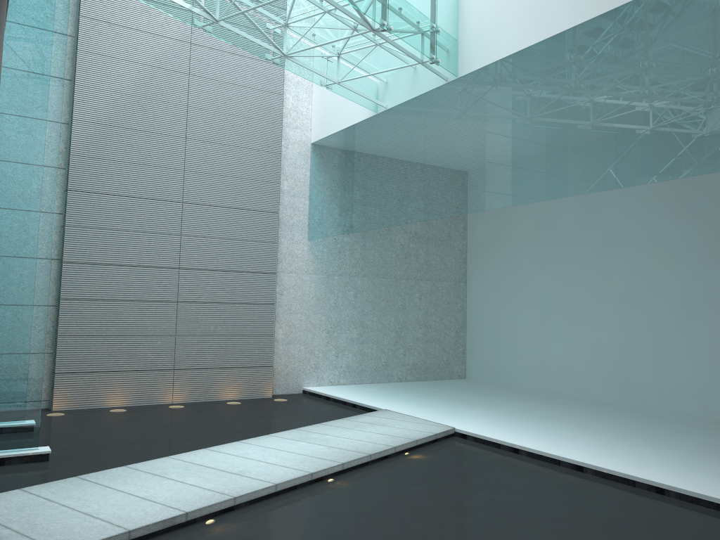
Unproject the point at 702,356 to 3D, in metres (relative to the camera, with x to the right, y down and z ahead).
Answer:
(2.95, 0.93, 5.36)

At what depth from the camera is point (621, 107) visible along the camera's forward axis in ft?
11.7

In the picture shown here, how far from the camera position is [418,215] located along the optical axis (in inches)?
202

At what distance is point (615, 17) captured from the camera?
3.65 metres

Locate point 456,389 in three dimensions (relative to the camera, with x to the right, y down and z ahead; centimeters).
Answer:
(104, 153, 673)

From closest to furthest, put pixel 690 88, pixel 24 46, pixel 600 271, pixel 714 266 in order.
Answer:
pixel 690 88 → pixel 24 46 → pixel 714 266 → pixel 600 271

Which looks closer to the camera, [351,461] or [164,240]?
[351,461]

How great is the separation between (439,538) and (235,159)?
14.7 ft

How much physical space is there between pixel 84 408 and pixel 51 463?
186cm

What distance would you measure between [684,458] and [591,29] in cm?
266

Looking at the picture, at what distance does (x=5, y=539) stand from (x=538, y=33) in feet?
13.1

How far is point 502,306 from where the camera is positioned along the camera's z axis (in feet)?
24.3

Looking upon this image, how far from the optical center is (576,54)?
12.7 feet

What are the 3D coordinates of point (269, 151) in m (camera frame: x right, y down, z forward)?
(-0.93, -0.99, 6.39)

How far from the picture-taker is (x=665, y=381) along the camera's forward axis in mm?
5629

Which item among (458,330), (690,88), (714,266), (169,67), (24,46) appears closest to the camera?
(690,88)

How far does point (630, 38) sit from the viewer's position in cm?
356

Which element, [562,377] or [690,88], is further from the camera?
[562,377]

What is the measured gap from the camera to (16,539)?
2.25 meters

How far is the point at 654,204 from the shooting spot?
19.2ft

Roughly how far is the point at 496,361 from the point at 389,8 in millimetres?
4671

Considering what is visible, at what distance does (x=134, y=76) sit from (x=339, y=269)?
113 inches

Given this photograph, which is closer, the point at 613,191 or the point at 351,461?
the point at 351,461
